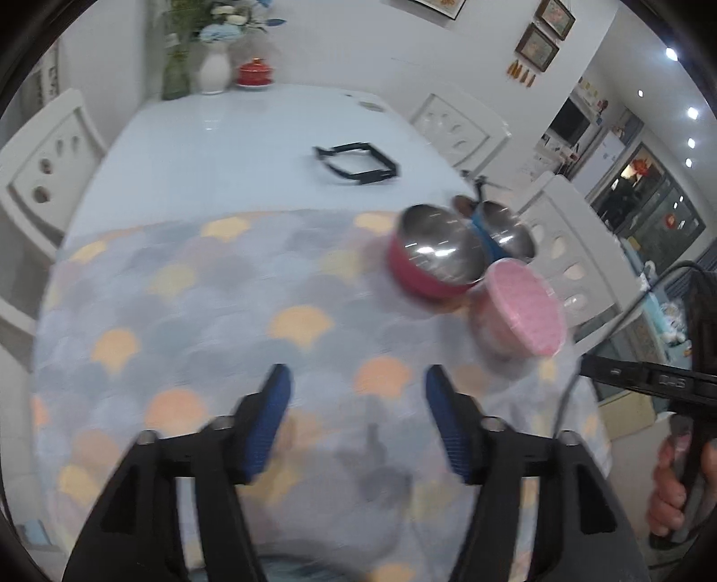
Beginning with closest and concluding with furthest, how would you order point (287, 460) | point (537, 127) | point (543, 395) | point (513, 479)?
point (513, 479), point (287, 460), point (543, 395), point (537, 127)

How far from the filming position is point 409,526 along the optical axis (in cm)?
17.8

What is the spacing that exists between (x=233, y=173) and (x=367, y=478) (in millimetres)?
426

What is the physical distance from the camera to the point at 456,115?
24.93 inches

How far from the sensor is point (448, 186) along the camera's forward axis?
1.718 feet

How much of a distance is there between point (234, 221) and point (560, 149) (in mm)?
4943

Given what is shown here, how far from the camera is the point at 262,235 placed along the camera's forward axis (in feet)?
0.976

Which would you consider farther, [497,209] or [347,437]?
[497,209]

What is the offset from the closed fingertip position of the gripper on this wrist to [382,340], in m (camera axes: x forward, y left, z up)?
(0.142, -0.027, -0.007)

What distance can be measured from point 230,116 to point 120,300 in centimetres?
48.8

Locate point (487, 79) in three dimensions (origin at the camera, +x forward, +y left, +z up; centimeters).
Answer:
(79.1, -56.3, 93.8)

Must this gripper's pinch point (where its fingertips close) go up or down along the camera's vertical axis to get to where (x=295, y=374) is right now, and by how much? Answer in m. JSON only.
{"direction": "down", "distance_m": 0.031}

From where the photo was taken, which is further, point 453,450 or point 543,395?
point 543,395

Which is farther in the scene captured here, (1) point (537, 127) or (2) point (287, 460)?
(1) point (537, 127)

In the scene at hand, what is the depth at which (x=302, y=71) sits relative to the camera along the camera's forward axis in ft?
2.117

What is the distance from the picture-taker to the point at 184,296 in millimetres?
232

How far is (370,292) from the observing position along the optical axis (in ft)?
0.983

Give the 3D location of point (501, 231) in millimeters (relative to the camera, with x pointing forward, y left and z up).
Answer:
(396, -239, 110)

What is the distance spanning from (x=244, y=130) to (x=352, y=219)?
32.9cm

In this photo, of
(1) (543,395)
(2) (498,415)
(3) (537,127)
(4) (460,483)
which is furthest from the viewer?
(3) (537,127)

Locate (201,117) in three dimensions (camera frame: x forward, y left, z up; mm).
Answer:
(445, 345, 408)

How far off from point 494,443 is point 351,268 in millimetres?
260

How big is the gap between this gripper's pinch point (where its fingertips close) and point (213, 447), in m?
0.079

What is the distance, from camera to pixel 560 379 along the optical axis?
12.47 inches

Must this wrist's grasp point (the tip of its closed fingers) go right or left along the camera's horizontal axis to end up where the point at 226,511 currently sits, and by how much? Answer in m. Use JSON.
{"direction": "left", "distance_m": 0.029}

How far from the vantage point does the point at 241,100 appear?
0.529 metres

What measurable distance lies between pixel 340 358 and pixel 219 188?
29.1cm
